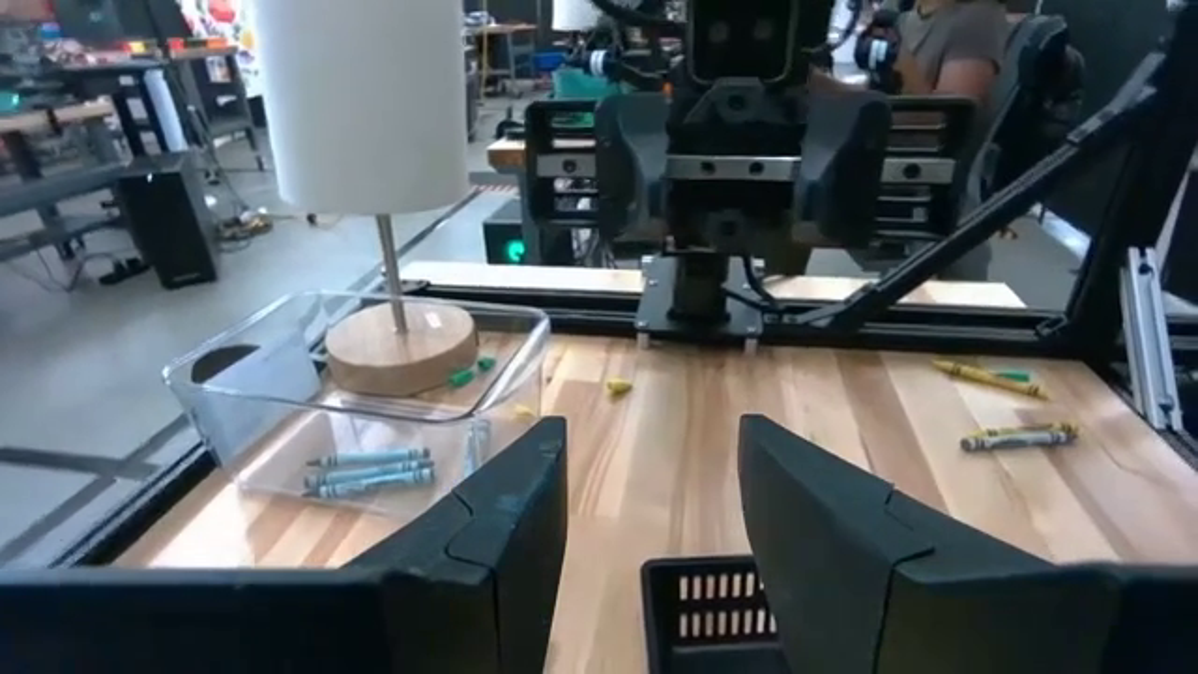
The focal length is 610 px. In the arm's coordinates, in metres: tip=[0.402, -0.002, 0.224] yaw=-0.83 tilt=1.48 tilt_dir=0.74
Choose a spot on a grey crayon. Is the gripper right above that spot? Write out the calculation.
Grey crayon: pixel (397, 455)
Where the gripper would land: below the picture
Error right in the picture ~ -0.149 m
Error up in the picture ~ 0.234 m
Picture right, in the arm's axes = (cos(yaw), sin(yaw)) = (cos(-0.83), sin(-0.83)) = (0.675, -0.738)
Picture up, in the arm's axes = (-sin(yaw), cos(yaw)) = (0.738, 0.675)
Move = error right * picture right + error up * picture up = -0.149 * (0.675, -0.738) + 0.234 * (0.738, 0.675) = (0.072, 0.268) m
Goal = tip + move = (0.402, -0.002) + (0.072, 0.268) = (0.474, 0.266) m
Distance to move = sqrt(0.072**2 + 0.268**2) = 0.278 m
Lined up (within 0.02 m)? 0.278 >= 0.02, so no
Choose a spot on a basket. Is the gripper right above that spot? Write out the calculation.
Basket: pixel (708, 618)
Where the gripper would land: below the picture
Error right in the picture ~ 0.041 m
Error up in the picture ~ 0.139 m
Picture right, in the arm's axes = (cos(yaw), sin(yaw)) = (cos(-0.83), sin(-0.83)) = (0.675, -0.738)
Picture up, in the arm's axes = (-sin(yaw), cos(yaw)) = (0.738, 0.675)
Move = error right * picture right + error up * picture up = 0.041 * (0.675, -0.738) + 0.139 * (0.738, 0.675) = (0.130, 0.064) m
Goal = tip + move = (0.402, -0.002) + (0.130, 0.064) = (0.532, 0.062) m
Distance to move = sqrt(0.130**2 + 0.064**2) = 0.145 m
Lined up (within 0.02 m)? 0.145 >= 0.02, so no
